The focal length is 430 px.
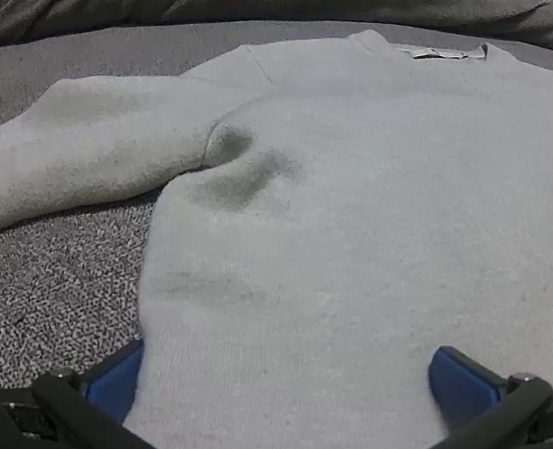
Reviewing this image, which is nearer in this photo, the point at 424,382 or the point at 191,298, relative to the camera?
the point at 424,382

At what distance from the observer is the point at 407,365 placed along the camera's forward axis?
143mm

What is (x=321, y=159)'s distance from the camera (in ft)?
0.813

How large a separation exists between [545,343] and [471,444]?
0.109m

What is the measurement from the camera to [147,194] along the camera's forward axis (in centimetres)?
24.4

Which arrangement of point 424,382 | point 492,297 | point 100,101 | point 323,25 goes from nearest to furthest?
point 424,382 < point 492,297 < point 100,101 < point 323,25

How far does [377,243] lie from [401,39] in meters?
0.466

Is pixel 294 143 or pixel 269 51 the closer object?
pixel 294 143

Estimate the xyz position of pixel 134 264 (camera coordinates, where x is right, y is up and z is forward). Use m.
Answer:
(-0.068, -0.019, 0.197)

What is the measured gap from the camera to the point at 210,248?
0.633ft

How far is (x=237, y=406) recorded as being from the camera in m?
0.131

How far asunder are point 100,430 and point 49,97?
1.073 ft

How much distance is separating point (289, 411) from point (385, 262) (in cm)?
8.5

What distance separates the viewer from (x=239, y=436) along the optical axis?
0.121 metres

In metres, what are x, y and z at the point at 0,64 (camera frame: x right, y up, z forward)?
(-0.432, 0.256, 0.533)

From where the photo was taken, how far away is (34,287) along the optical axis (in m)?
0.182

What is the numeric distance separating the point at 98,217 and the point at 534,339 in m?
0.227

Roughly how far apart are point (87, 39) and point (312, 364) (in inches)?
25.69

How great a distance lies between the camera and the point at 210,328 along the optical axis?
0.515ft

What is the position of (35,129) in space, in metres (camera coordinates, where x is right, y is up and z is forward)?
(-0.196, 0.080, 0.304)

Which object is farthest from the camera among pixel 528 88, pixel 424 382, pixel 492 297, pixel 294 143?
pixel 528 88

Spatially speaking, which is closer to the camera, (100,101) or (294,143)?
(294,143)

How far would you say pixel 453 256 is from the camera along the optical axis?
0.618 feet
